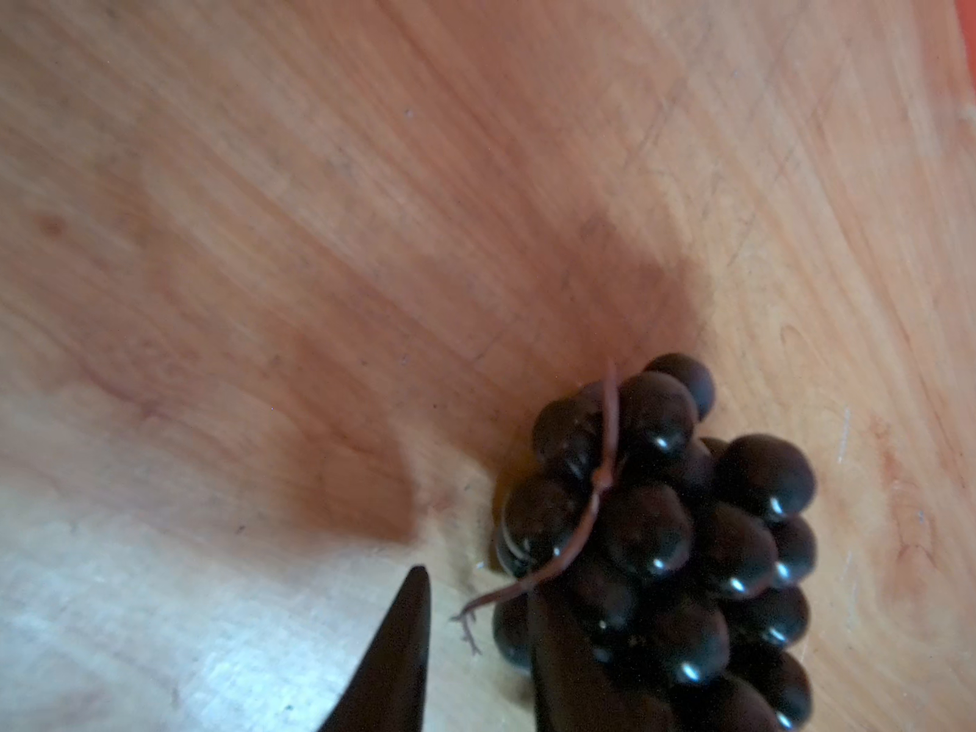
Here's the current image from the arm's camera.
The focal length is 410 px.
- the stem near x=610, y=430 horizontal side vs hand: Right
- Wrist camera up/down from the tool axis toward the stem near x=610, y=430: Up
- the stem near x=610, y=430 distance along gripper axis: 1.4 centimeters
